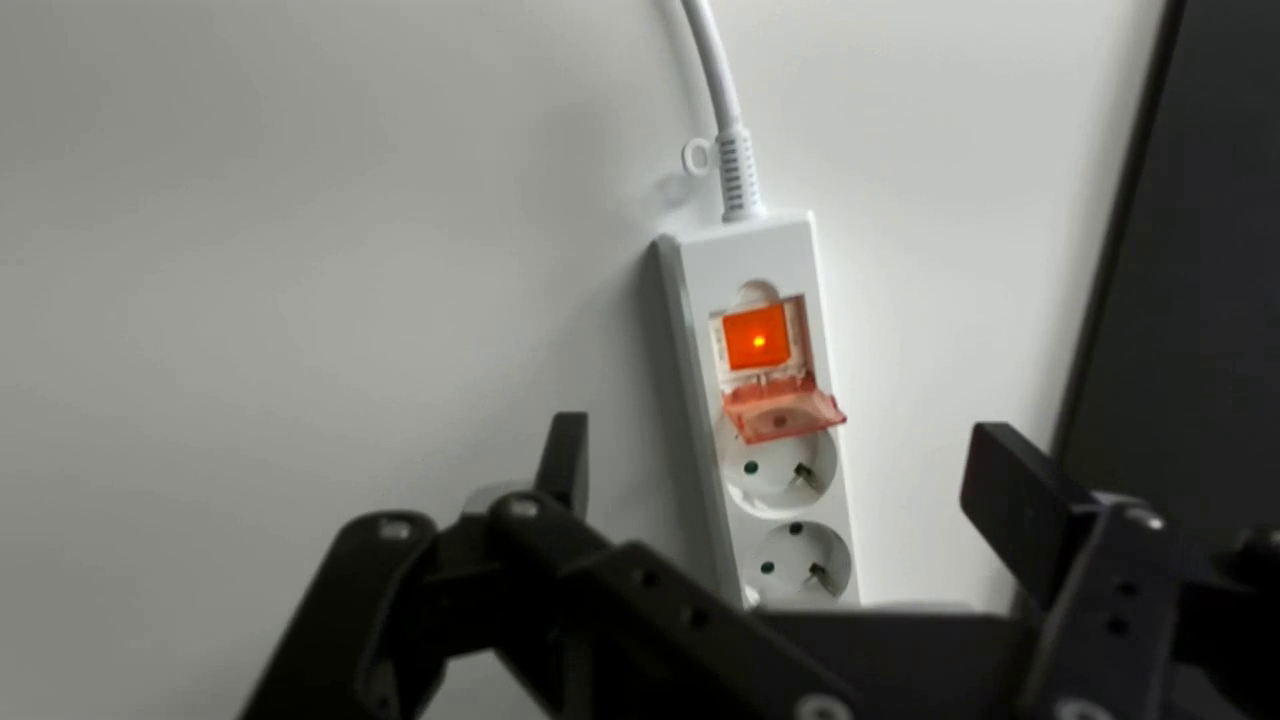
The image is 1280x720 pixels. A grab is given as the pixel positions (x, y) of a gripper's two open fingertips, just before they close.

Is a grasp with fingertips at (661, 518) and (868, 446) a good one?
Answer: Yes

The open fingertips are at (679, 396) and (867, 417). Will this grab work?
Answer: Yes

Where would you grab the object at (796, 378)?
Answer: [[672, 441], [889, 407]]

